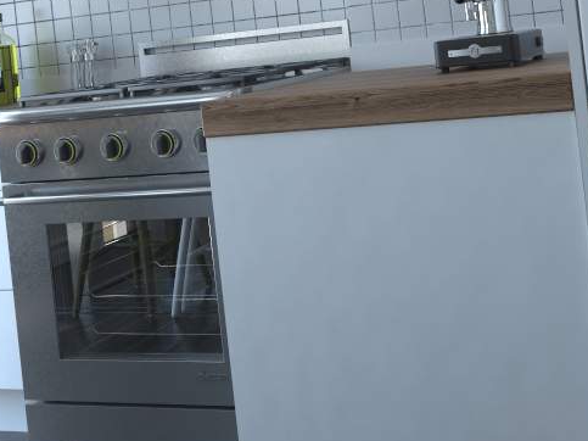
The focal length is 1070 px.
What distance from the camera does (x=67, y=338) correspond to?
9.09ft

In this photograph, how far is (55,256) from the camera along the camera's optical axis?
2742 mm

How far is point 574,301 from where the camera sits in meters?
2.00

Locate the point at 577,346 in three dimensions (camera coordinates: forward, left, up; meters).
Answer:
(2.01, -0.52, -0.23)

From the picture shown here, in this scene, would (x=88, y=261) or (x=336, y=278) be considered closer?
(x=336, y=278)

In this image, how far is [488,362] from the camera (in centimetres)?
210

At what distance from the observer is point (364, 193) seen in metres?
2.14

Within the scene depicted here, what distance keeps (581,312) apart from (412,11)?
1.04 m

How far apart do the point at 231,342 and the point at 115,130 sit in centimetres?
60

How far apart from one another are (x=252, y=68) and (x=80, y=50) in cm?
63

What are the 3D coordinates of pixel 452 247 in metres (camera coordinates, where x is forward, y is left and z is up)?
(2.08, -0.30, -0.05)

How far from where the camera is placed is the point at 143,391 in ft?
8.84

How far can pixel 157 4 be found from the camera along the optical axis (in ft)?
10.6

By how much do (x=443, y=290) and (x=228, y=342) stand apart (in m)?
0.50

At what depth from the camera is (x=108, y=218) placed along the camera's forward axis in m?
2.65

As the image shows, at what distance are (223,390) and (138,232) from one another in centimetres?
41

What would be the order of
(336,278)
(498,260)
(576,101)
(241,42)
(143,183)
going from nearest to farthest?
(576,101) → (498,260) → (336,278) → (143,183) → (241,42)

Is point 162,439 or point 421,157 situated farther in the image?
point 162,439

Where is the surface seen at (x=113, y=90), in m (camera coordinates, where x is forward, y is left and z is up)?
(2.64, 0.44, 0.31)

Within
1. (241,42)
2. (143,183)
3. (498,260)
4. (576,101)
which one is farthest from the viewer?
(241,42)

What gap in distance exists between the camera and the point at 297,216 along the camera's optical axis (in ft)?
7.26

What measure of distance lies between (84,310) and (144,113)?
20.4 inches

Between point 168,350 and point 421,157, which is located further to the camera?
point 168,350
